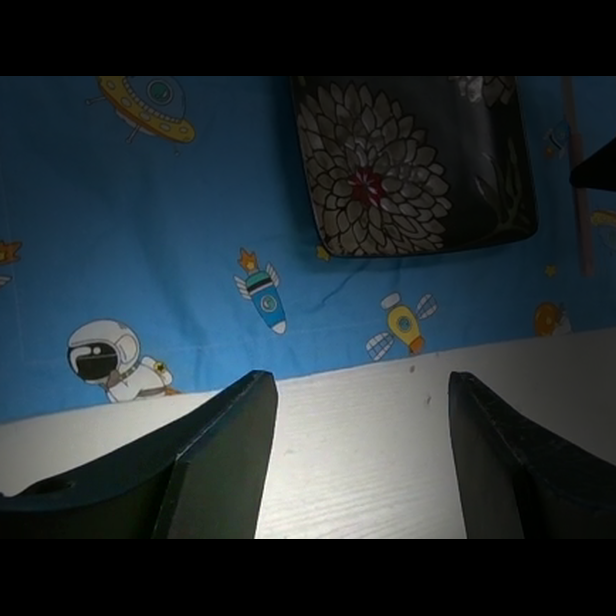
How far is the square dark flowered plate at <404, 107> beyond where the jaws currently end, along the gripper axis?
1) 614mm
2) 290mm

2

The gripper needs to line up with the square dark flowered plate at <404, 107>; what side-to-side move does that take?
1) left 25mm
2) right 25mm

2

